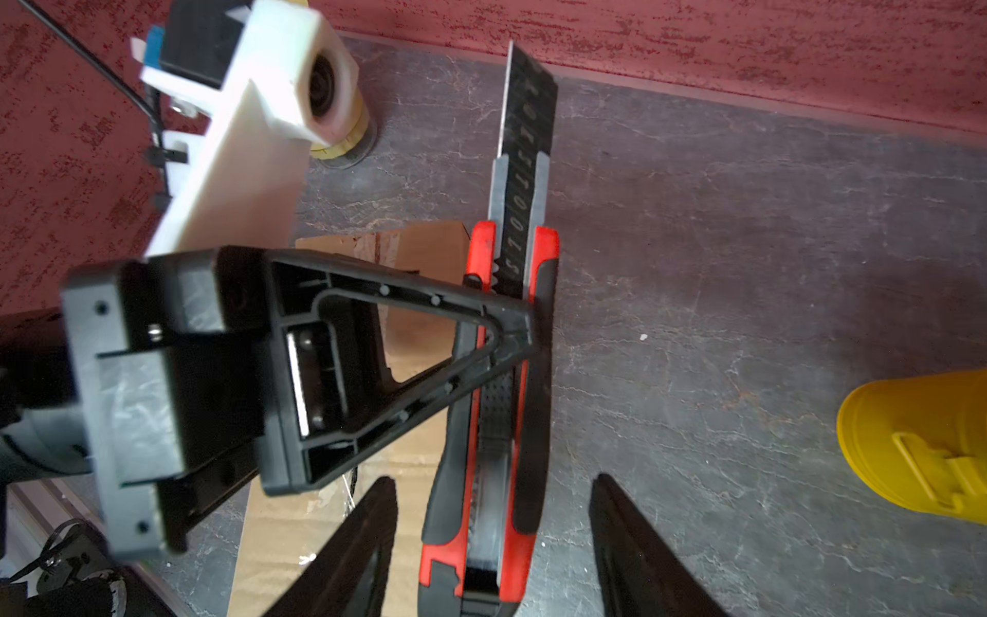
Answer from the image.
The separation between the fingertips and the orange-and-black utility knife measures 3 cm.
